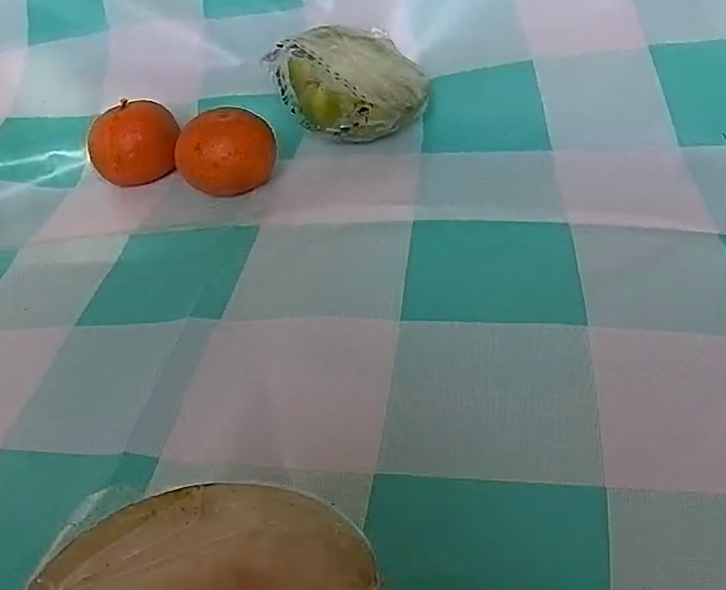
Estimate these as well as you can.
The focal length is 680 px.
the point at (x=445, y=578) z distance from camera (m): 0.136
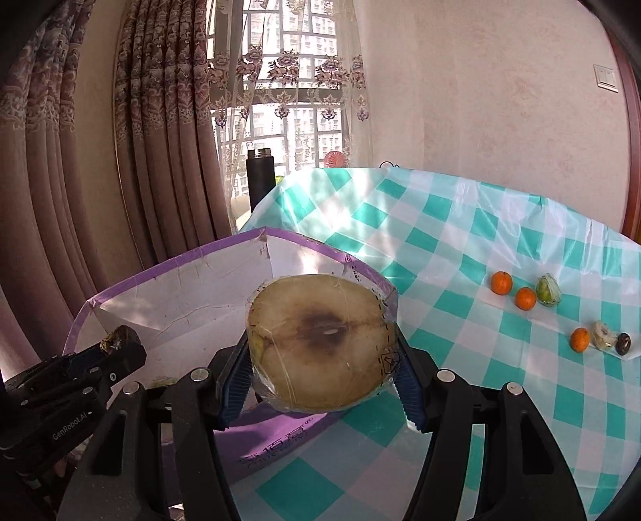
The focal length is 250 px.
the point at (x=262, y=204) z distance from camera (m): 0.388
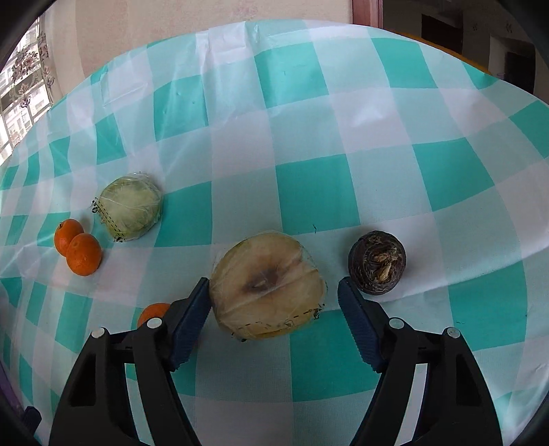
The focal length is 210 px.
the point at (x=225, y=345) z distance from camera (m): 0.112
